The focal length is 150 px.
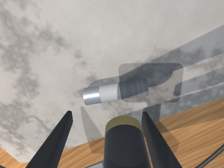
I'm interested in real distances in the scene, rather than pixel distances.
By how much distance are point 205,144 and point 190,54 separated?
142 millimetres

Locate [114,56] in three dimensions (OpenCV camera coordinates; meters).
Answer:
(0.002, -0.027, 0.143)

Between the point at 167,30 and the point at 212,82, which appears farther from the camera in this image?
the point at 212,82

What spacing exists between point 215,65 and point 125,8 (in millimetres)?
107

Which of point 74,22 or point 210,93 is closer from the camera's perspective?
point 74,22

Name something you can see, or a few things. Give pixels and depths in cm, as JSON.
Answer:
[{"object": "battery", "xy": [115, 92], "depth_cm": 14.3}]

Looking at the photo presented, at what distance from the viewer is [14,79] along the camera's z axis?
15.5 cm

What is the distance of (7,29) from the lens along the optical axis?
0.131 m

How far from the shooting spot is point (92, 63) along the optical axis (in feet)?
0.481

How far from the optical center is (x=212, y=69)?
0.150 metres

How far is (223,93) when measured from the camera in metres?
0.164

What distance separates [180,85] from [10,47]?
0.176 meters

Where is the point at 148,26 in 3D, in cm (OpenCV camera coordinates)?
(3.3, -5.1, 13.0)

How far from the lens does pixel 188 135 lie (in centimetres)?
19.7

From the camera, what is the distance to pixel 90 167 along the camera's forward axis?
0.737ft

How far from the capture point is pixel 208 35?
133 mm

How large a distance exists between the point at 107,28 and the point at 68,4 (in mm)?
38
